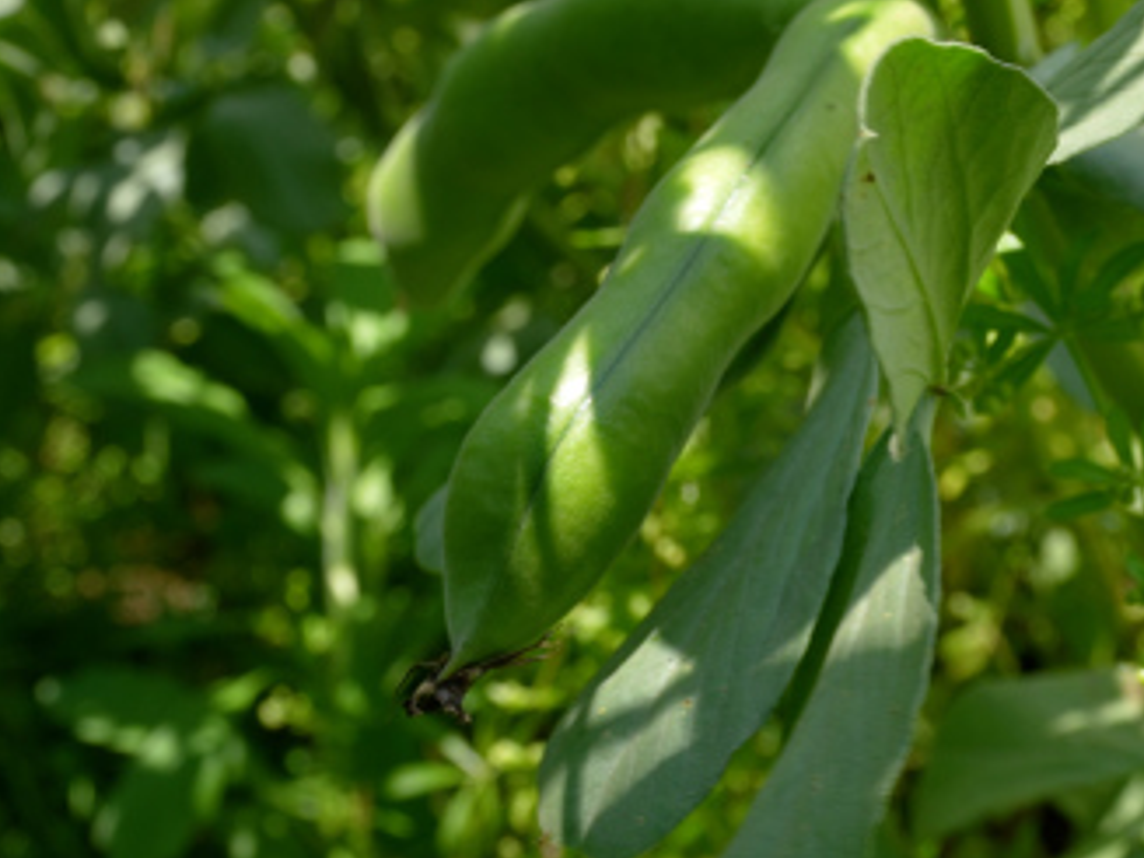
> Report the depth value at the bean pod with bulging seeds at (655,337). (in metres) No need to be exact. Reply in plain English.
Seen from the camera, the bean pod with bulging seeds at (655,337) lies at a depth of 0.34 metres.
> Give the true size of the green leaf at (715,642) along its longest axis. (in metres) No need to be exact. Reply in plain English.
Judging from the image, the green leaf at (715,642) is about 0.08 metres long.
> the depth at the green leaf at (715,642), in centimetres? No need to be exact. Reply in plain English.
In camera coordinates, the green leaf at (715,642) has a depth of 34 centimetres.
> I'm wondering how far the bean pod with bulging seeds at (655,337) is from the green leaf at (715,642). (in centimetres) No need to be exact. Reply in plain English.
The estimated distance from the bean pod with bulging seeds at (655,337) to the green leaf at (715,642) is 4 centimetres.
